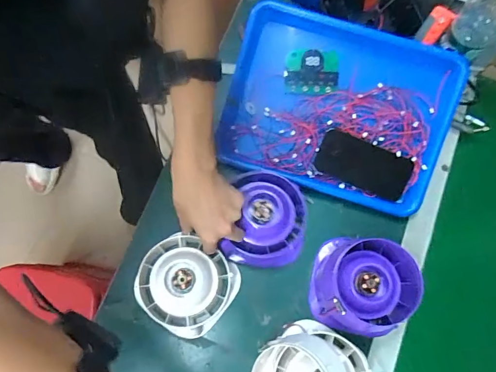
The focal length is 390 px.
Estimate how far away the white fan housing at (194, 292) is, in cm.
56.3
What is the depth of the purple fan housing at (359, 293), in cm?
54.2
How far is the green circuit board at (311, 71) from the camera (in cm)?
61.0
